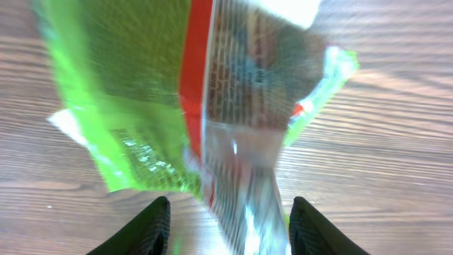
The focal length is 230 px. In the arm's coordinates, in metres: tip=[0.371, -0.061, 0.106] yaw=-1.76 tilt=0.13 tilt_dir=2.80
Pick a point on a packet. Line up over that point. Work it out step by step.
Packet: pixel (197, 81)
Spot straight below the gripper: (229, 95)
Error right in the picture: about -0.027 m
Error up in the picture: about 0.011 m
Picture right, in the arm's axes = (cos(yaw), sin(yaw)) = (cos(-1.76), sin(-1.76)) = (-0.188, -0.982)
Picture up, in the arm's axes = (-sin(yaw), cos(yaw)) = (0.982, -0.188)
Move = error right * picture right + error up * picture up = -0.027 * (-0.188, -0.982) + 0.011 * (0.982, -0.188) = (0.016, 0.024) m
New position = tip + move = (0.371, -0.061) + (0.016, 0.024) = (0.387, -0.037) m
Distance to move = sqrt(0.016^2 + 0.024^2) = 0.029 m
Lined up before the move (within 0.02 m)? 0.029 >= 0.02, so no
